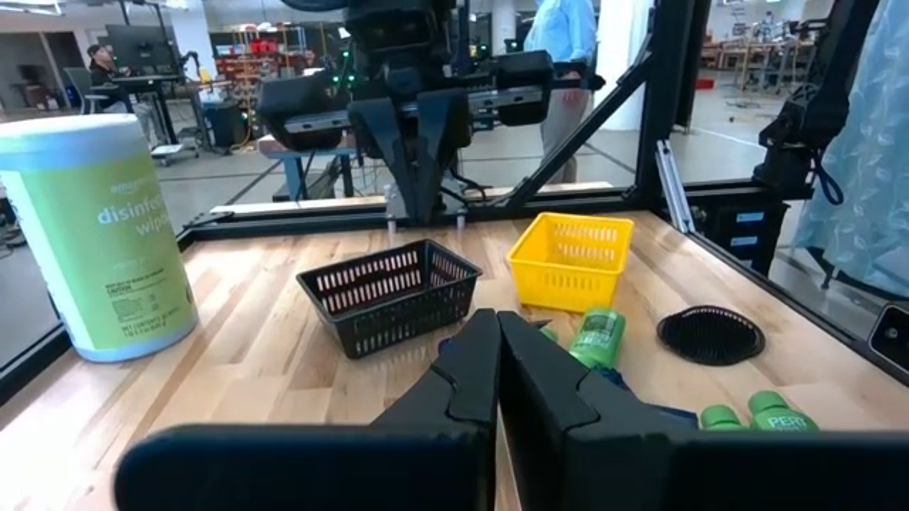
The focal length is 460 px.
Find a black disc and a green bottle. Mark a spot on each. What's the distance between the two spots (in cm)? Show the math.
Black disc: at (708, 334), depth ≈ 41.6 cm
Green bottle: at (598, 339), depth ≈ 38.3 cm
Gap in the image plane ≈ 11.0 cm
Depth gap = 41.6 - 38.3 = 3.3 cm
Distance = √(gap in the image plane² + depth gap²) = √(11.0² + 3.3²) = 11.5 cm
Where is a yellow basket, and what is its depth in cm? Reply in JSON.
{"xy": [570, 253], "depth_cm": 57.8}
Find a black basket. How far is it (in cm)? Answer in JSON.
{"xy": [361, 286], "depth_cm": 49.4}
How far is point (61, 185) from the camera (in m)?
0.359
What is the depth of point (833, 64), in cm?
66.6
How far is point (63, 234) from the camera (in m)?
0.373
